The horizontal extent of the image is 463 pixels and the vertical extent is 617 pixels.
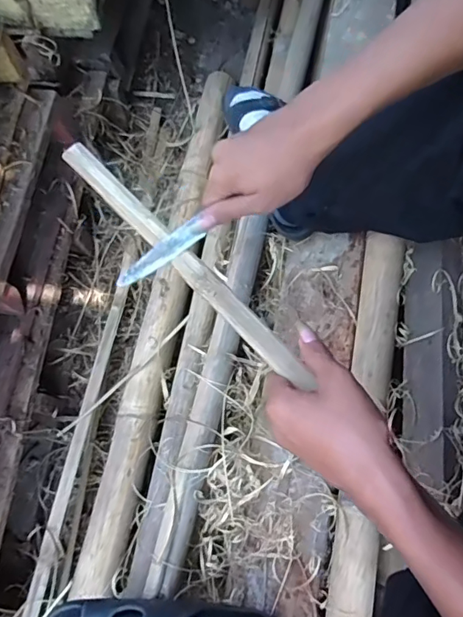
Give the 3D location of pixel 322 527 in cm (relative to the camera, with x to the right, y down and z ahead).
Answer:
(10.6, 25.3, 54.1)

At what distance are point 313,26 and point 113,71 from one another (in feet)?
1.358

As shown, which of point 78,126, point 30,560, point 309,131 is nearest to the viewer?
point 309,131

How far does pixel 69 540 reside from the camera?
81.2cm

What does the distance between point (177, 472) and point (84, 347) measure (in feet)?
1.258

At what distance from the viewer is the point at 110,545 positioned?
740 mm

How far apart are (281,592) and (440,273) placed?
0.429 m

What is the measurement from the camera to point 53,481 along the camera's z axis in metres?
0.833

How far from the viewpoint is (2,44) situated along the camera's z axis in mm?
738

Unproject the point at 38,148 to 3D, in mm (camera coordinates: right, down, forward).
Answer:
(-303, -253, 779)

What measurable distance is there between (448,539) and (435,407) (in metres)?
0.290

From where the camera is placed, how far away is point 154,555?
23.02 inches

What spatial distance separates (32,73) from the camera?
906 millimetres

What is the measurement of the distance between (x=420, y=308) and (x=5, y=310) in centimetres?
61.4

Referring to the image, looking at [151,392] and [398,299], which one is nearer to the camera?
[398,299]

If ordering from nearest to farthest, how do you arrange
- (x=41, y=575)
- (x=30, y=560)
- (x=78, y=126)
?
(x=41, y=575)
(x=30, y=560)
(x=78, y=126)

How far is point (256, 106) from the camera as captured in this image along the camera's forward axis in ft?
2.270

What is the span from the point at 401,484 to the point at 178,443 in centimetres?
41.7

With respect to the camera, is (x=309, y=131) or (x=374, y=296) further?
(x=374, y=296)

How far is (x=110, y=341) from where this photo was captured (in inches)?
33.54

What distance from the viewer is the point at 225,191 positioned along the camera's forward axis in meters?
0.410

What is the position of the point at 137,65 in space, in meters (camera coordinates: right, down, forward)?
(-0.208, -0.548, 1.097)

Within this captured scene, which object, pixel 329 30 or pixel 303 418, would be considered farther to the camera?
pixel 329 30
